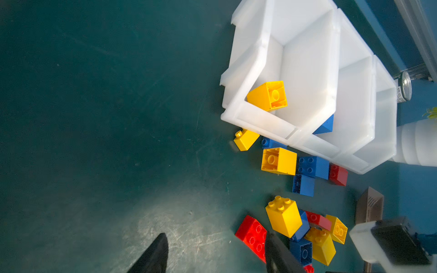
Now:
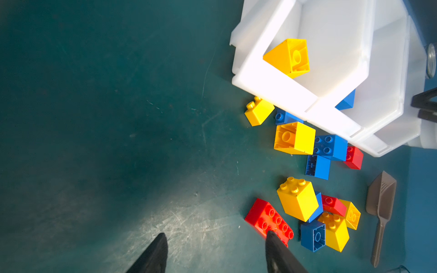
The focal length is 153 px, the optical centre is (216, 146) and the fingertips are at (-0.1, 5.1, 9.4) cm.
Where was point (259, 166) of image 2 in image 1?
[248, 186]
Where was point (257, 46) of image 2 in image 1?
[240, 90]
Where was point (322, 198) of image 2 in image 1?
[307, 215]
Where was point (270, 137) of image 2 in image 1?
[257, 160]
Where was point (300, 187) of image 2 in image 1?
[286, 205]
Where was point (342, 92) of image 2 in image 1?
[316, 124]
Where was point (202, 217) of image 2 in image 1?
[196, 233]
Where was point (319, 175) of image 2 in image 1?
[304, 192]
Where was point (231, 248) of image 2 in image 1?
[223, 261]
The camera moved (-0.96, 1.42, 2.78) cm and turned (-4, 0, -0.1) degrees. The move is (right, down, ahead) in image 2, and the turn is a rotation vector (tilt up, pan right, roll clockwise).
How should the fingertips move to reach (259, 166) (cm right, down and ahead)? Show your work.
In image 1: (248, 186)
Lens distortion: small
Corrected for the turn = (248, 186) rotated by (4, 0, 0.1) degrees = (247, 175)
Shift in x = 247 - 259 = -12 px
Pixels from centre = 247 - 216 = 31 px
Depth = (focal length * move right - pixels from centre * move ahead) / shift = (153 * (-0.96) - 31 * 2.78) / (-12) = (-146.88 - 86.18) / (-12) = -233.06 / (-12) = 19.4 cm
Right of the camera = (x - centre x) * depth / focal length = (259 - 216) * 19.4 / 153 = 5.5 cm
Down from the camera = (y - centre y) * depth / focal length = (166 - 146) * 19.4 / 153 = 2.5 cm
Offset = (right, down, depth) - fingertips = (5.5, 2.5, 19.4) - (-0.1, 5.1, 9.4) = (5.6, -2.6, 10.0) cm
Would the fingertips close on that exact spot? no
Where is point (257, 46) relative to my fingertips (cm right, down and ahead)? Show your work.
In image 1: (240, 90)
Lens distortion: small
Corrected for the turn = (240, 90) rotated by (4, 0, 0.1) degrees = (241, 78)
Shift in y = 78 - 46 = 32 px
Pixels from centre = 78 - 146 = -68 px
Depth = (focal length * move down - pixels from centre * move ahead) / shift = (153 * 1.42 - (-68) * 2.78) / 32 = (217.26 - (-189.04)) / 32 = 406.3 / 32 = 12.7 cm
Right of the camera ≈ 3.4 cm
Down from the camera ≈ -7.7 cm
Offset = (right, down, depth) - fingertips = (3.4, -7.7, 12.7) - (-0.1, 5.1, 9.4) = (3.5, -12.8, 3.3) cm
Would the fingertips close on that exact spot? no
